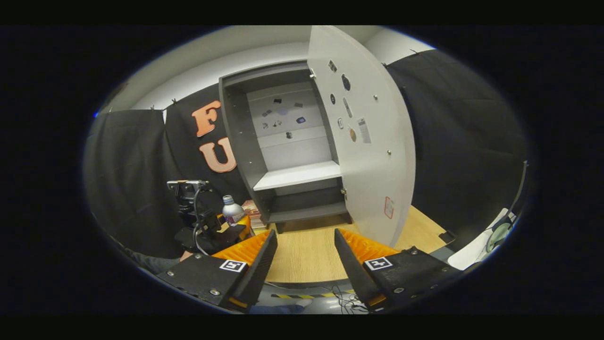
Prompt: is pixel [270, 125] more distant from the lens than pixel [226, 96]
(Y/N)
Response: Y

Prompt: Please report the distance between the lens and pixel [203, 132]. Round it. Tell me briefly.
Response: Pixel [203, 132] has a depth from the camera of 31 inches.

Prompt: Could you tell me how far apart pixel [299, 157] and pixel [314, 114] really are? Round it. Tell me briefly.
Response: Between pixel [299, 157] and pixel [314, 114], the distance is 13 inches.

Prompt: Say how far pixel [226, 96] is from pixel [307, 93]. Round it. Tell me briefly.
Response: In the real scene, pixel [226, 96] and pixel [307, 93] are separated by 20 inches, point to point.

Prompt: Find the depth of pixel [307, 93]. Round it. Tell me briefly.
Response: In camera coordinates, pixel [307, 93] has a depth of 28 inches.

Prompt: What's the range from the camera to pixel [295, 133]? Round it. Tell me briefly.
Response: The distance from the camera to pixel [295, 133] is 32 inches.

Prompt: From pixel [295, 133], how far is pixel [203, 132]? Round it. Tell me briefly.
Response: Measured point to point, pixel [295, 133] and pixel [203, 132] are 27 inches apart.

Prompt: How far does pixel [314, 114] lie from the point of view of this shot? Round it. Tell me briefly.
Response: The camera sees pixel [314, 114] at a depth of 30 inches.

